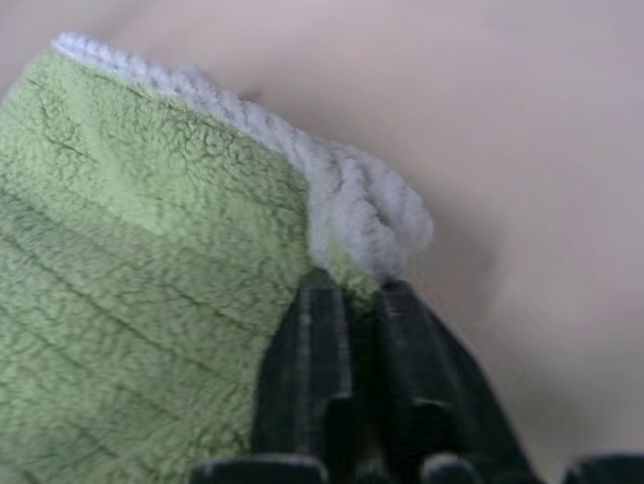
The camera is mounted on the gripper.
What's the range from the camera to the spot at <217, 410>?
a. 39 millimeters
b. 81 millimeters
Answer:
b.
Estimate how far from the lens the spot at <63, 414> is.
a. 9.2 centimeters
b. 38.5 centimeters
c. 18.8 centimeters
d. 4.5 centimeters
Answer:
a.
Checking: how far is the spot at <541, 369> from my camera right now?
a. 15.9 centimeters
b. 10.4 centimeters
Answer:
b.
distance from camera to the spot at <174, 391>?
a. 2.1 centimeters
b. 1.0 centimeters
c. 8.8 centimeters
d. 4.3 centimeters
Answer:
c.
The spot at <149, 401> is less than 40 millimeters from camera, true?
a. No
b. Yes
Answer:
a.
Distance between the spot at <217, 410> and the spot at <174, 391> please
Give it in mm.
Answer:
13 millimeters
